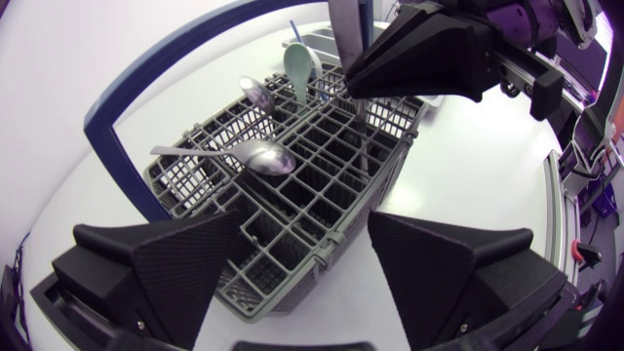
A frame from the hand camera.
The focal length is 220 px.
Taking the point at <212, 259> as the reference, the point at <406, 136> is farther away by 7.7 cm.
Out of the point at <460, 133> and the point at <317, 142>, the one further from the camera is the point at <460, 133>.
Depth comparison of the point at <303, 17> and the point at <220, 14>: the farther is the point at <303, 17>.
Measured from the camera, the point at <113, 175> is 6.6 cm away.
